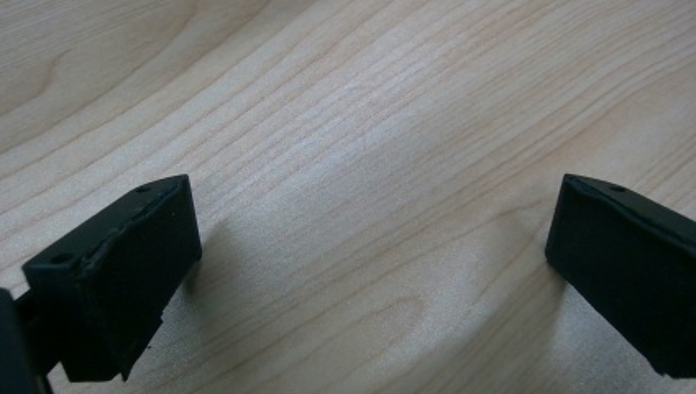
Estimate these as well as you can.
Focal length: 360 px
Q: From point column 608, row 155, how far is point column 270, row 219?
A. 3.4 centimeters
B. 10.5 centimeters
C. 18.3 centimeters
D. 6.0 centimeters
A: B
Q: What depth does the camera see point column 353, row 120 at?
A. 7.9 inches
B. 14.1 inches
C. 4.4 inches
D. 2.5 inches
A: C
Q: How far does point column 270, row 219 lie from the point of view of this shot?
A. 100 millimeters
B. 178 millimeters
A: A
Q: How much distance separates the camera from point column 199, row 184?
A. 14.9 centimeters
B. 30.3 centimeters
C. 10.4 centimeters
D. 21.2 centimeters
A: C
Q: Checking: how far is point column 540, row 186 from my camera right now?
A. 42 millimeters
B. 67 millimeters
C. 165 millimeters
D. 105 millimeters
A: D
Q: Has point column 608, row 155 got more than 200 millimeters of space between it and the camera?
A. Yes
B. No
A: B
